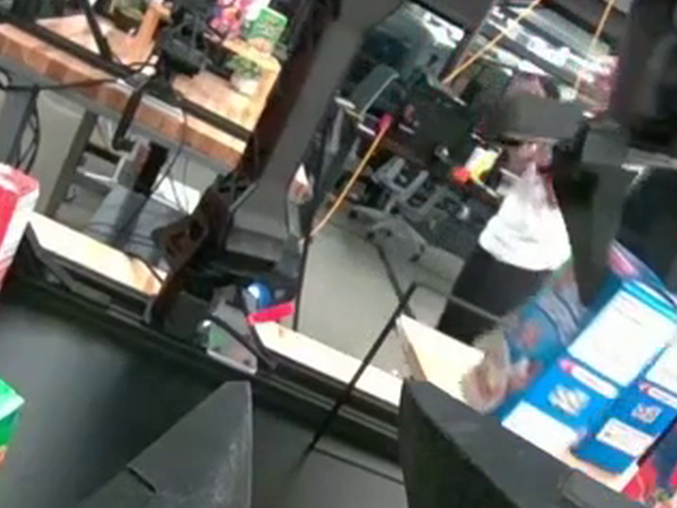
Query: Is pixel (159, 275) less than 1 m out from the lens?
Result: yes
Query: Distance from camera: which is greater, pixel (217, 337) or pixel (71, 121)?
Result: pixel (71, 121)
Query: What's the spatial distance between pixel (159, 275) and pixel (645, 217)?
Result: 0.500 m
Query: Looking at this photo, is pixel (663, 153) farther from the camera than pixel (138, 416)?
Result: no
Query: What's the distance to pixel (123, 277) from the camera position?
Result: 0.703 m
